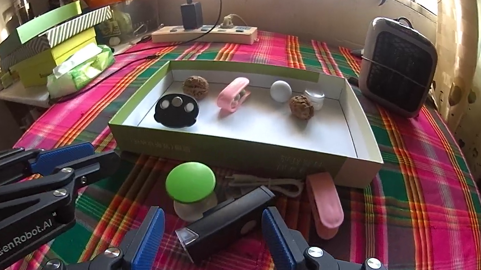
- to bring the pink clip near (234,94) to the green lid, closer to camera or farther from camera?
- closer
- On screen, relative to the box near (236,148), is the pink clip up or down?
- up
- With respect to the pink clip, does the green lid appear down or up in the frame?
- down
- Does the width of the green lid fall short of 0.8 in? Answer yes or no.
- no
